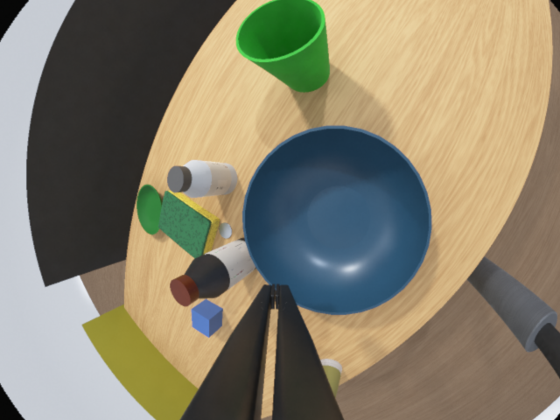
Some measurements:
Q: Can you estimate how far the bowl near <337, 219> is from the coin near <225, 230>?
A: 16.5 centimetres
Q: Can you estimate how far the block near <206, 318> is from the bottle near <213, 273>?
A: 16.1 centimetres
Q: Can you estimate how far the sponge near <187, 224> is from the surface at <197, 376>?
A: 48.1 centimetres
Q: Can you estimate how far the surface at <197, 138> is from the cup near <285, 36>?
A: 20.7 centimetres
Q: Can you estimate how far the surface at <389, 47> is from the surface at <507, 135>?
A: 19.6 centimetres
